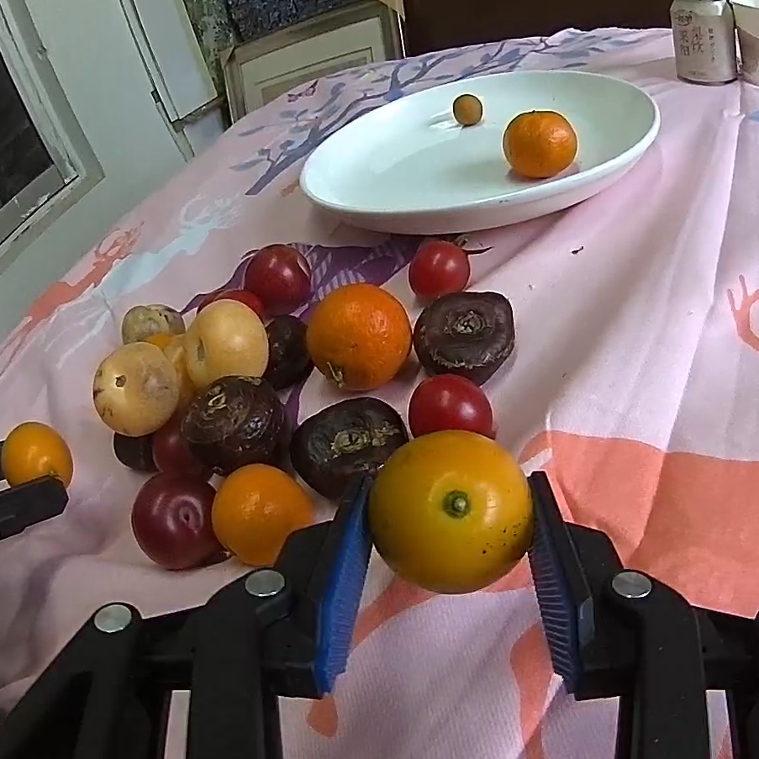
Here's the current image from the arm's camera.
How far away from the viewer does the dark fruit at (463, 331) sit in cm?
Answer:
21.5 centimetres.
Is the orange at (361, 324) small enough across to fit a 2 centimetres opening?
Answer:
No
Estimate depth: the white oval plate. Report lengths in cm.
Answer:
The white oval plate sits about 38.0 centimetres away.
